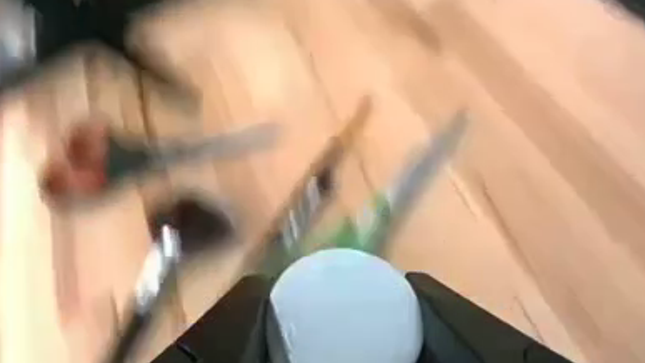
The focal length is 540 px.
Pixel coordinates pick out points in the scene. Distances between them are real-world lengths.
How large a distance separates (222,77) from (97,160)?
0.114 metres

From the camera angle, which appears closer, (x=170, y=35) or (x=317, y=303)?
(x=317, y=303)

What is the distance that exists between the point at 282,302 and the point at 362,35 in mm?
333

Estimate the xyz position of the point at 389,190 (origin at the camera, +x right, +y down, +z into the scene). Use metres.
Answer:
(0.037, 0.006, 0.313)

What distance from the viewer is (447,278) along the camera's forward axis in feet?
0.909

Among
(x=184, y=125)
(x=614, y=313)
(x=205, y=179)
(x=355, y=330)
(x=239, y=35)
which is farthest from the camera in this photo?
(x=239, y=35)

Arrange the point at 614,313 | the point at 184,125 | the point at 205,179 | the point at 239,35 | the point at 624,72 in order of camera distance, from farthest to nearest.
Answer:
the point at 239,35, the point at 184,125, the point at 205,179, the point at 624,72, the point at 614,313

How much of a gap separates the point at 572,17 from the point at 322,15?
0.175 metres

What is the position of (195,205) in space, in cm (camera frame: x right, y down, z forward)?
(-8.1, 1.6, 33.9)

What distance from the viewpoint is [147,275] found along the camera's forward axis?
1.075ft

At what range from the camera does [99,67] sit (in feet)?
1.568

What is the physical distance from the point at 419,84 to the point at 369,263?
0.903 feet

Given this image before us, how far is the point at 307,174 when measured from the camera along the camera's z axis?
1.118ft

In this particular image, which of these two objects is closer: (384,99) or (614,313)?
(614,313)

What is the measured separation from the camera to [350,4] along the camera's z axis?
1.381ft

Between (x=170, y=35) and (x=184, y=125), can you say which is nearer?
(x=184, y=125)

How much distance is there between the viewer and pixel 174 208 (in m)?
0.346

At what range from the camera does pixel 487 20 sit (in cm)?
36.9

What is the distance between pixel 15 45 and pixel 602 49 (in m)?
0.493

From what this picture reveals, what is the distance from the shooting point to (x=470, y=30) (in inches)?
14.51

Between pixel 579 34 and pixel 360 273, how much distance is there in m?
0.306

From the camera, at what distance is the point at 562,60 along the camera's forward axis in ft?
1.093

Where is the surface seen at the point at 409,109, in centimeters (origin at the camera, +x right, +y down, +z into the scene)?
(5.4, -4.5, 34.6)
